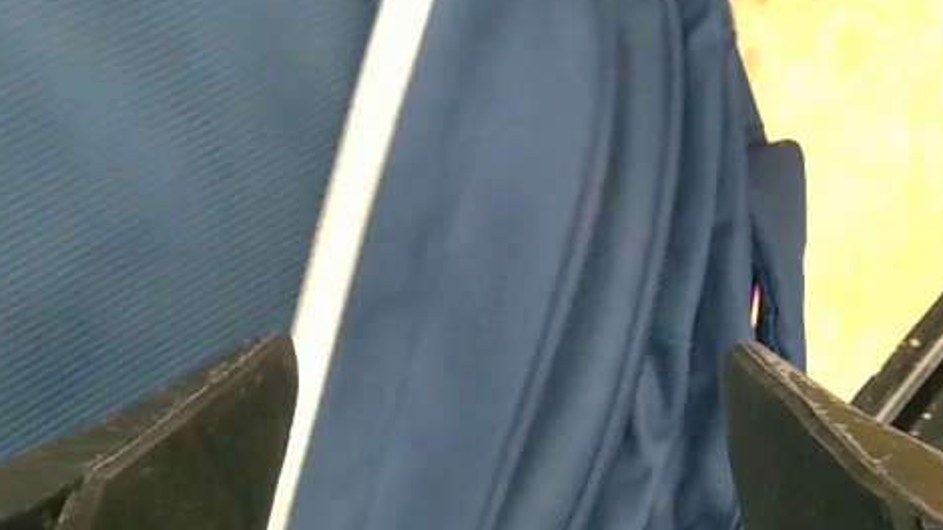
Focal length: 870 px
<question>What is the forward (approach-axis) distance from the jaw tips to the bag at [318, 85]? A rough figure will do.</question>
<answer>9 centimeters</answer>
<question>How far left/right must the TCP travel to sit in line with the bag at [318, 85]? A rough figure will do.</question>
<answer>left by 5 centimeters</answer>
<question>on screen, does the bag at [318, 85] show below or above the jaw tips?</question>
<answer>above</answer>
